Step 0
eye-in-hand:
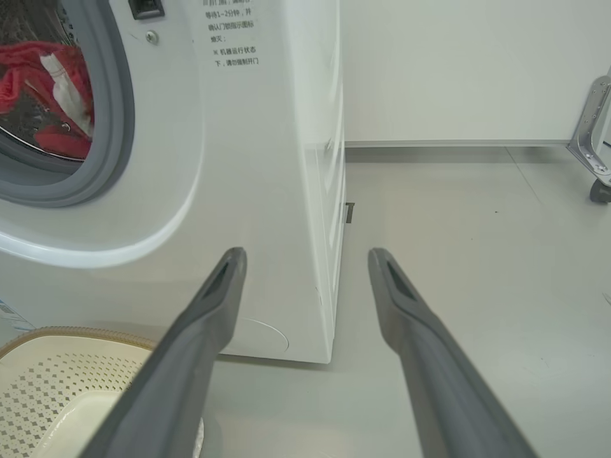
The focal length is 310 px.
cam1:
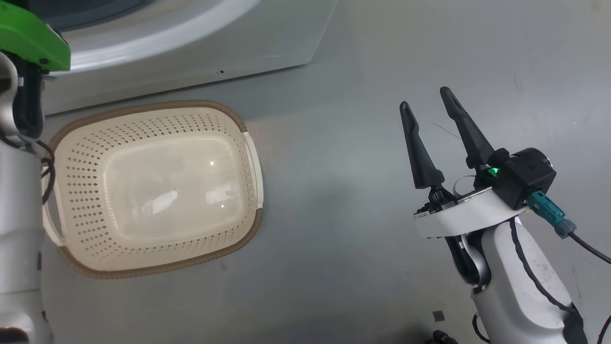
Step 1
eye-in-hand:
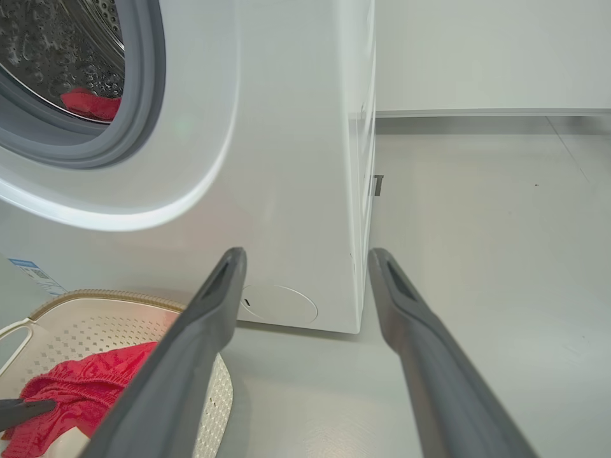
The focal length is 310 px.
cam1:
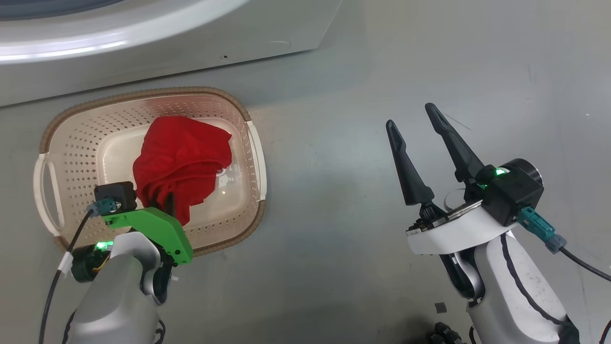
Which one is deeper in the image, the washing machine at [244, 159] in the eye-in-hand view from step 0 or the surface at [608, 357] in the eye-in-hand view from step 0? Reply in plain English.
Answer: The surface at [608, 357] in the eye-in-hand view from step 0 is further.
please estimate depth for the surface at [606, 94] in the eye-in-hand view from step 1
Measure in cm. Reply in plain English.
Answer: It's roughly 67.3 cm from the lens.
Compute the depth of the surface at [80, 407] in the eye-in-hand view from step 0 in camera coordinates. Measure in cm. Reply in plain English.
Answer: The camera is 42.9 cm from the surface at [80, 407] in the eye-in-hand view from step 0.
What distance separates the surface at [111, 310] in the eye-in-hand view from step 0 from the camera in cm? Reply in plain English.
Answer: Its depth is about 40.5 cm.
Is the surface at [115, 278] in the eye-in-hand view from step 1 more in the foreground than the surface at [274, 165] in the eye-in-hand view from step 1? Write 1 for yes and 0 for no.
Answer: 0
